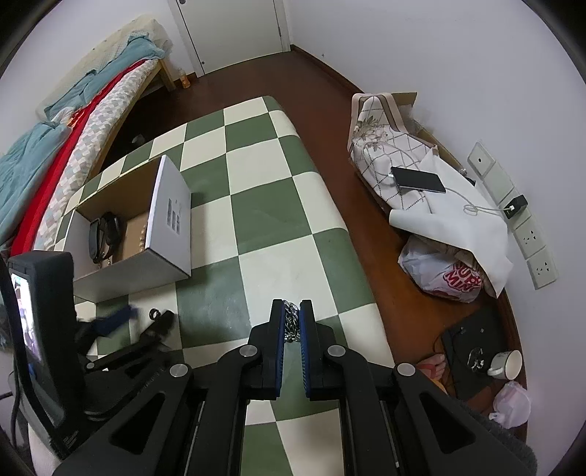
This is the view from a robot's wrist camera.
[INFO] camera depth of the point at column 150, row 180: 22.8 centimeters
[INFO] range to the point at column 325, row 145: 90.7 centimeters
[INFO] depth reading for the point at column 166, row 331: 19.2 centimeters
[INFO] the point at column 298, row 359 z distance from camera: 17.5 centimeters
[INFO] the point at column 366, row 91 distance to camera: 92.1 centimeters
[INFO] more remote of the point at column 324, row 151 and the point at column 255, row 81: The point at column 255, row 81
